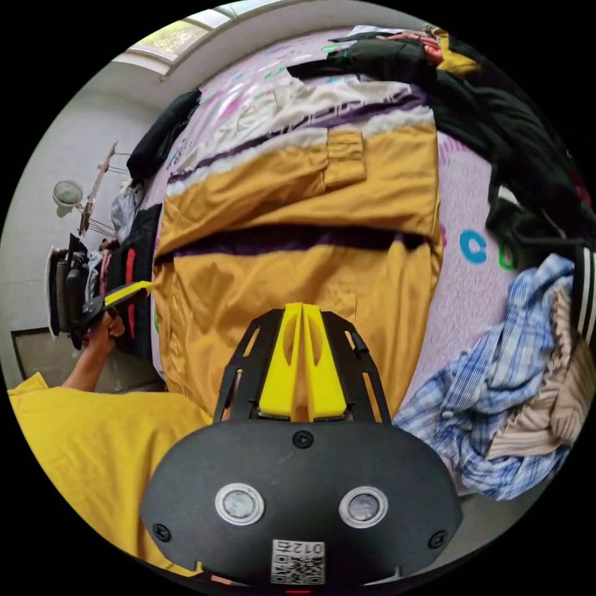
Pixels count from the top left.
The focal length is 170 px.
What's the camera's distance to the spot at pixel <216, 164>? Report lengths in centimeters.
27
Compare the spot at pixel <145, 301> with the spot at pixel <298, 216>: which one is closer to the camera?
spot at pixel <298, 216>
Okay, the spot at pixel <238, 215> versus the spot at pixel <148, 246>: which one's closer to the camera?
spot at pixel <238, 215>
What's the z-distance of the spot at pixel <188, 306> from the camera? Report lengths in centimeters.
31
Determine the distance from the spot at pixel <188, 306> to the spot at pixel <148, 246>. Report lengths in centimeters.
34
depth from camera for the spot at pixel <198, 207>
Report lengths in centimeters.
28
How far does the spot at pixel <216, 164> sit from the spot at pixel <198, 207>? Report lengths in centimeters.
11
